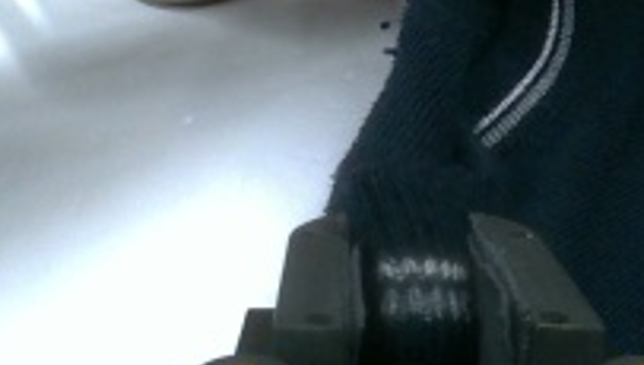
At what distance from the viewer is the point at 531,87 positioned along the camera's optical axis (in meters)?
0.200

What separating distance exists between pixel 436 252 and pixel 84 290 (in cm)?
10.3

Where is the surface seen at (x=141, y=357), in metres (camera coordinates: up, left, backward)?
(-0.039, 0.041, -0.154)

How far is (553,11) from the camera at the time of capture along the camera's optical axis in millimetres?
225

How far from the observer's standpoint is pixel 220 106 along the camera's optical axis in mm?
227

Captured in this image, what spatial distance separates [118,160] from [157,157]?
0.011 m

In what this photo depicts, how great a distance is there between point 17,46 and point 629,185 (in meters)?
0.217

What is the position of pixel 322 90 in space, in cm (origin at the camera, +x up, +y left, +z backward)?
(3.0, 0.0, -23.1)

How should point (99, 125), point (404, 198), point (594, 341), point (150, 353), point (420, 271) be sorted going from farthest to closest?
point (99, 125) > point (150, 353) > point (404, 198) > point (420, 271) > point (594, 341)

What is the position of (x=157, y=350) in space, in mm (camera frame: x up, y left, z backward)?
(-38, 37, -155)

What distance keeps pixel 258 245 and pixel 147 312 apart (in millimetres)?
32

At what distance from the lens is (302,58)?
0.247 metres

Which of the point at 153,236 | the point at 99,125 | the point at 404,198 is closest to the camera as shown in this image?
the point at 404,198

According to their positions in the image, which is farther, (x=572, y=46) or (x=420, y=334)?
(x=572, y=46)

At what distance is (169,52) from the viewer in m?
0.257

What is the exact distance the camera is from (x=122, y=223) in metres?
0.188

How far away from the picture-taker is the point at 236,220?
0.609 feet

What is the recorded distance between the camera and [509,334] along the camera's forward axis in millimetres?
80

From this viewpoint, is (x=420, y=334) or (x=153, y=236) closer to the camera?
(x=420, y=334)

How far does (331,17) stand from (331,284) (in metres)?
0.196

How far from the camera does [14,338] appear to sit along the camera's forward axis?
16.1 centimetres

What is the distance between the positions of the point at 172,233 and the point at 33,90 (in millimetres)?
93

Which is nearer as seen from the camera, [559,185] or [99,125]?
[559,185]
